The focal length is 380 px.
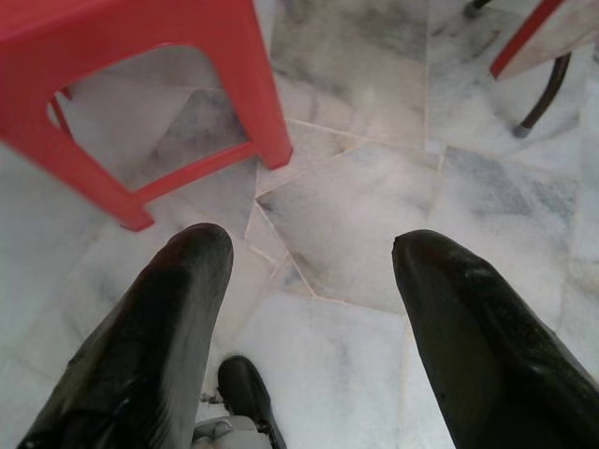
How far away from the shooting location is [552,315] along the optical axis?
67.9 cm

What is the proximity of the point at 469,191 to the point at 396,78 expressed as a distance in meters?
0.27

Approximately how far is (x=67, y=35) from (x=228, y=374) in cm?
52.5

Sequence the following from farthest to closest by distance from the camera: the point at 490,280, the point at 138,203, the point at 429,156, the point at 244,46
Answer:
the point at 429,156, the point at 138,203, the point at 244,46, the point at 490,280

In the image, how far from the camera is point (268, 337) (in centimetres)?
66.0

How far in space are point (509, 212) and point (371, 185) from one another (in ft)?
0.88

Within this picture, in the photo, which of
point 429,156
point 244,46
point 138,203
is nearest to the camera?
point 244,46

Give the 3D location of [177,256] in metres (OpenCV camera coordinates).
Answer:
(-0.024, 0.008, 0.076)

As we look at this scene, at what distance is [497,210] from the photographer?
71.2 cm

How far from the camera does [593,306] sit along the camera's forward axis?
26.87 inches

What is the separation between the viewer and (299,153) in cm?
72.1

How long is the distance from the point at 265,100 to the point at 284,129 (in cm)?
11.1

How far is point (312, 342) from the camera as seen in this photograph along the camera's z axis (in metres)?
0.66

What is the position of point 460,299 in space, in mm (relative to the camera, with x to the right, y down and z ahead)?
(29, 15, 68)

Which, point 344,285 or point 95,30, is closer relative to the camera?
point 95,30

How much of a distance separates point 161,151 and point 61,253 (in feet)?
0.85

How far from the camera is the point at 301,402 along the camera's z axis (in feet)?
2.10

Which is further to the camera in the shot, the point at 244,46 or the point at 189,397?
the point at 244,46

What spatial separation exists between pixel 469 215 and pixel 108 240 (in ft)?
2.20

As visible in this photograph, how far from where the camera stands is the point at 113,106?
756 mm

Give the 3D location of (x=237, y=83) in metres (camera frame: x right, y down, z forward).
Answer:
(-0.072, -0.160, 0.451)

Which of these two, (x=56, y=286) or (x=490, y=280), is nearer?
(x=490, y=280)

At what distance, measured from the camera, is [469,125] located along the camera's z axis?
0.74 meters
